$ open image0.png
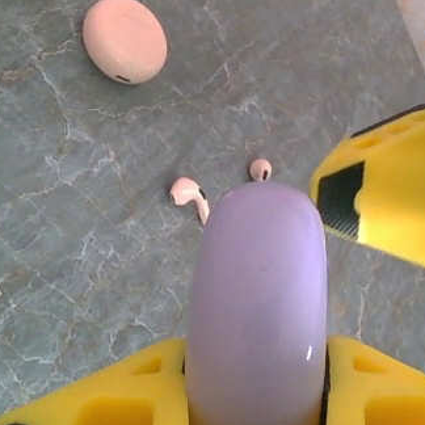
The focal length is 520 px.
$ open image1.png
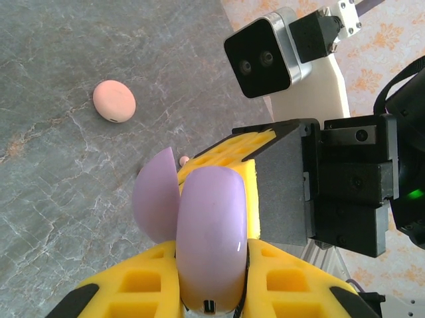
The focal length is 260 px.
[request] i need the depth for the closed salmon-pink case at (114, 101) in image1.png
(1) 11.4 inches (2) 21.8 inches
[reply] 1
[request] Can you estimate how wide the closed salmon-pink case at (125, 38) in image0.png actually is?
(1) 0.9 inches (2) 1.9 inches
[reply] 2
